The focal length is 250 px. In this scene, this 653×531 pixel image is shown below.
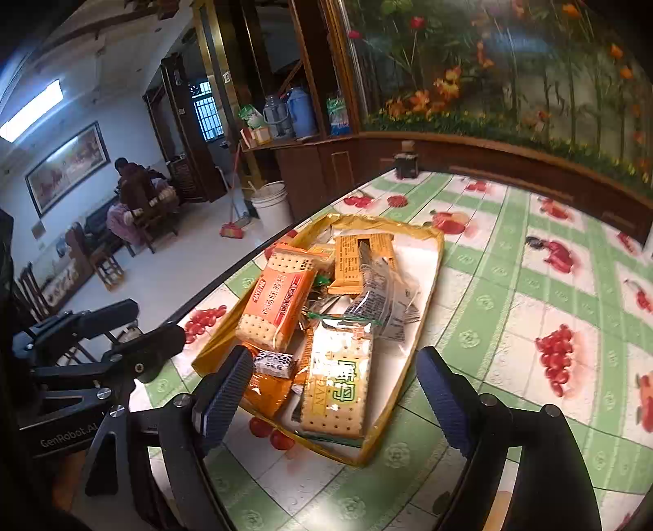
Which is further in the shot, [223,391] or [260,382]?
[260,382]

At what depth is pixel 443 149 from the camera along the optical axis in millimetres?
1035

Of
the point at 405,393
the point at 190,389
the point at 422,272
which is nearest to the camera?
the point at 405,393

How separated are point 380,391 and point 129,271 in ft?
10.760

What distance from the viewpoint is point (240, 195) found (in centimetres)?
239.4

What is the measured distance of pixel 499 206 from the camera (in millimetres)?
403

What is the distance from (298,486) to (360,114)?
1577 mm

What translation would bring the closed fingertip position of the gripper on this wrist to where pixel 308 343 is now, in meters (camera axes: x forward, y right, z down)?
(0.104, -0.024, 0.023)

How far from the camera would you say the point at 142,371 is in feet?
0.297

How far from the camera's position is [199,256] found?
6.904 feet

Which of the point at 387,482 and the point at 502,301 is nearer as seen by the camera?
the point at 387,482

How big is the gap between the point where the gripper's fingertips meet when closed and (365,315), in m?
0.082

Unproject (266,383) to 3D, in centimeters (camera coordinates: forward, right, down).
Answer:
(21.0, -6.1, 9.2)

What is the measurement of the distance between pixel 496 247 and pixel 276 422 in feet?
1.197

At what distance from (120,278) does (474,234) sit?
11.121 ft

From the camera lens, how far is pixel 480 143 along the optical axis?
88.4cm

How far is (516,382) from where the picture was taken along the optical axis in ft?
0.574

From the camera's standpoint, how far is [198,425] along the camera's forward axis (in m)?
0.065

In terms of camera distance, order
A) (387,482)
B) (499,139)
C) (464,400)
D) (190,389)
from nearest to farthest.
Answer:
(464,400)
(387,482)
(190,389)
(499,139)

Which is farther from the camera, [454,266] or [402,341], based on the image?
[454,266]

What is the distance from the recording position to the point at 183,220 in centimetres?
303.4

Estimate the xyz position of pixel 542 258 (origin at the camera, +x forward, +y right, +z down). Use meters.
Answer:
(0.280, 0.314, -0.035)

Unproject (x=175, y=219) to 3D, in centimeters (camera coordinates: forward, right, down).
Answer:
(302.5, -227.3, -89.1)

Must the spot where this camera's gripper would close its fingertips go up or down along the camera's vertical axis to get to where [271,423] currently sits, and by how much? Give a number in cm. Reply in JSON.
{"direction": "down", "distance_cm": 6.6}

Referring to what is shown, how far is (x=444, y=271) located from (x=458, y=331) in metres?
0.096

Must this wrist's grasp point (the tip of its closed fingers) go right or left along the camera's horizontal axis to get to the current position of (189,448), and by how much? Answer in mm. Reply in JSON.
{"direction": "left", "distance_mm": 43}

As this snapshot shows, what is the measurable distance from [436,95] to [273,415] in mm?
1355
